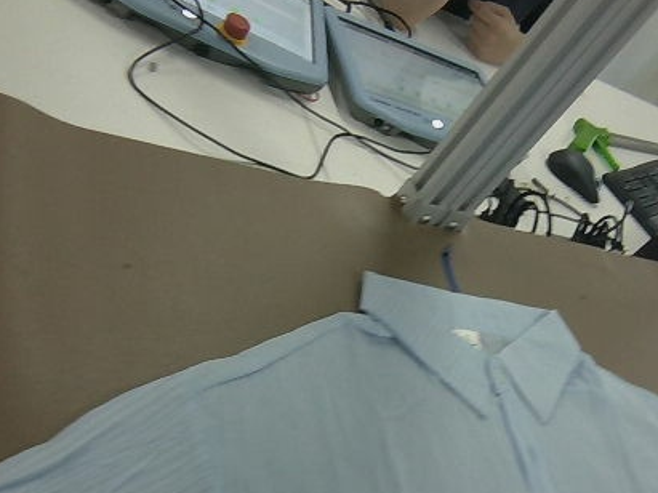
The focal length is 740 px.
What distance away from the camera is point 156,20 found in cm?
81.2

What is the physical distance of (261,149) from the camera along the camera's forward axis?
0.79 metres

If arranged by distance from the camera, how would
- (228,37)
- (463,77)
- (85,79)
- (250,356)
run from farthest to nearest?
1. (463,77)
2. (228,37)
3. (85,79)
4. (250,356)

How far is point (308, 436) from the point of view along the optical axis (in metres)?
0.43

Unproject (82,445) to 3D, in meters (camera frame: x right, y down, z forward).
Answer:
(-0.116, 0.094, 0.354)

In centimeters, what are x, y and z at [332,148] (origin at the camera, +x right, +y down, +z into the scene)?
(0.4, -11.2, 86.4)

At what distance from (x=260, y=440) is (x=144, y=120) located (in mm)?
411

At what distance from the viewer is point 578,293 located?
718 millimetres

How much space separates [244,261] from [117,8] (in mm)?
433

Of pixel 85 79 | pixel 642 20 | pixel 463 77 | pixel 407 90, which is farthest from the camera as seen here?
pixel 463 77

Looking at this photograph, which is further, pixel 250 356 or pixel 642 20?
pixel 642 20

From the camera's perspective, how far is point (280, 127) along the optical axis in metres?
0.84

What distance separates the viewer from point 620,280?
787 millimetres

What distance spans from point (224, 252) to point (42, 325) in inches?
5.44

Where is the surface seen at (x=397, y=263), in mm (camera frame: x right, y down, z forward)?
(55, 13, 592)

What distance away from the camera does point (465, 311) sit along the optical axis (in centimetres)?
59.6

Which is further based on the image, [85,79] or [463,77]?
[463,77]

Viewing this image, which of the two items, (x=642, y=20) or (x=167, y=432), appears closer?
(x=167, y=432)

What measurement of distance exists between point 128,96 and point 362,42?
391 millimetres

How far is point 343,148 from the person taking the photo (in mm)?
876

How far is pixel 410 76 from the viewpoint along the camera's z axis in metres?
1.03

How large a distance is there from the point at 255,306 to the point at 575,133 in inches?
38.59

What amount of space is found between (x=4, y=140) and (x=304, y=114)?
0.46m
